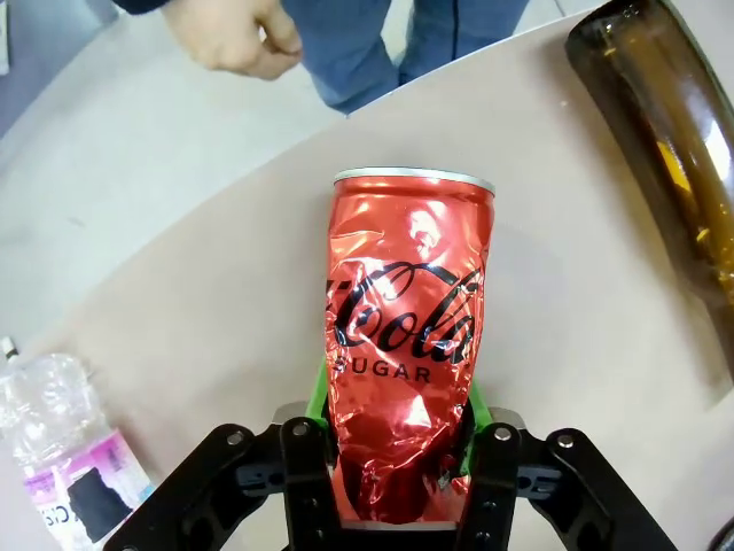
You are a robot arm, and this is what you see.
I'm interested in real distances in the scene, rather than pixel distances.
The distance from pixel (111, 254) to pixel (213, 333) is 1.121 m.
The distance from the dented red Coca-Cola can at (406, 332) to pixel (320, 323) is 0.057 m.
The distance from pixel (618, 91) to pixel (262, 274) is 0.151 m.
The distance from pixel (284, 336) to pixel (139, 71) is 1.257 m.
Out of pixel (262, 274) and the dented red Coca-Cola can at (406, 332), closest to the camera is the dented red Coca-Cola can at (406, 332).
Of pixel (284, 336) and pixel (618, 91), the camera is closer to pixel (618, 91).
The depth of pixel (111, 254) is 1.048 m.
From the viewpoint of this photo, pixel (320, 323) is 0.159 m away.
